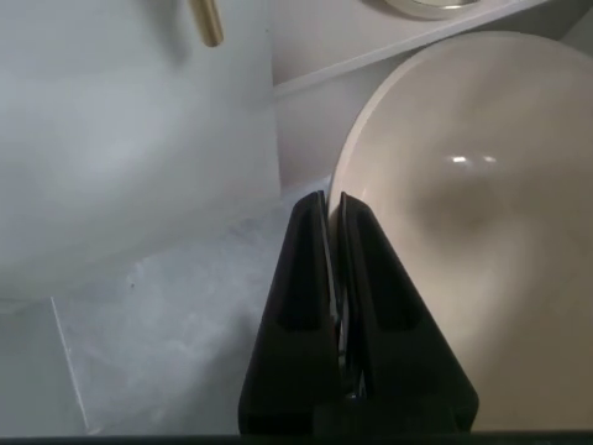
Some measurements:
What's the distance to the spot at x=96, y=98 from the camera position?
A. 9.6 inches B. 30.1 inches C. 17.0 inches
A.

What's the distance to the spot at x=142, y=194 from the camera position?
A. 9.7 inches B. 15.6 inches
B.

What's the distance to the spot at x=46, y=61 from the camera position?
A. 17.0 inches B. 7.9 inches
B.

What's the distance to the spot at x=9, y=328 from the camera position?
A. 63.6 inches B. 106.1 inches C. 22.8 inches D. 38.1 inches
C.

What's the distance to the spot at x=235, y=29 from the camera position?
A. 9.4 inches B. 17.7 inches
A.

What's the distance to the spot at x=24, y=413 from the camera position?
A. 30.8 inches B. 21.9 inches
B.

